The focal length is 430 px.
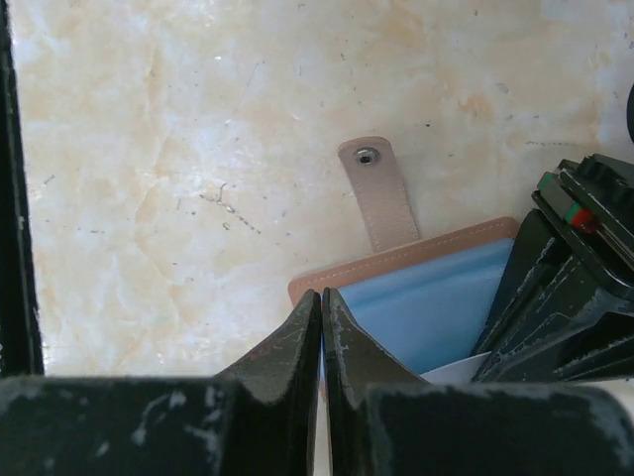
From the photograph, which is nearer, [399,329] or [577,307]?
[577,307]

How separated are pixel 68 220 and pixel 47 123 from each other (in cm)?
4.6

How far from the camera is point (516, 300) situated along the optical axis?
15.9cm

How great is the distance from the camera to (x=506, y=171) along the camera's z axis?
187 millimetres

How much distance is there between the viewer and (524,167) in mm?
186

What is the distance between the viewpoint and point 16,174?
0.203m

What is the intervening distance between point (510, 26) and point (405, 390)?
0.654ft

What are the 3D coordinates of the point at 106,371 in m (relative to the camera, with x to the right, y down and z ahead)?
(-0.099, 0.063, 0.204)

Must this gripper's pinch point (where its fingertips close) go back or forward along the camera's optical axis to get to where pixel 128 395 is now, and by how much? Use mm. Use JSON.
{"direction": "back", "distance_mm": 115}

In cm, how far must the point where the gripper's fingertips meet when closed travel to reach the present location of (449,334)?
6.8

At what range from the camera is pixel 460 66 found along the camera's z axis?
0.186 metres

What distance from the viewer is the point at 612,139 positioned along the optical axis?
183 millimetres

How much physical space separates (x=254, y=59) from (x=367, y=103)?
0.178ft

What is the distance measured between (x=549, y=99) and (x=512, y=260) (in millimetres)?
76

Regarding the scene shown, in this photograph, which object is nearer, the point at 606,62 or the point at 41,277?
the point at 606,62

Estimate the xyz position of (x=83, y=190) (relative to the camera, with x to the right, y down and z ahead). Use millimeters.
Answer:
(-107, -22, 201)

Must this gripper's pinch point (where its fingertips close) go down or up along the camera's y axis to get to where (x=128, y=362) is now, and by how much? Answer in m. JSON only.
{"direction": "down", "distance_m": 0.037}

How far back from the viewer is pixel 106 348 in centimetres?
20.4

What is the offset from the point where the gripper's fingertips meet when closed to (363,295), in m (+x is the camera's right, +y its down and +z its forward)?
(0.018, 0.003, 0.036)

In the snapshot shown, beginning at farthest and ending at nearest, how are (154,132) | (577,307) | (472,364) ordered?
(154,132)
(472,364)
(577,307)

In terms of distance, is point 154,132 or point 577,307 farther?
point 154,132

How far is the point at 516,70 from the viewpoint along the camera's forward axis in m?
0.185

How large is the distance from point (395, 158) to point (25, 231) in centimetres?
17.5

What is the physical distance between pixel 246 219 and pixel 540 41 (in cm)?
15.2

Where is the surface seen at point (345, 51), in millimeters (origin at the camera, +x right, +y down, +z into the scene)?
(13, -83, 189)

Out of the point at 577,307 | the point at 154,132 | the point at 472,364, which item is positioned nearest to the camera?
the point at 577,307

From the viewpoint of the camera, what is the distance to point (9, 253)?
8.06 inches
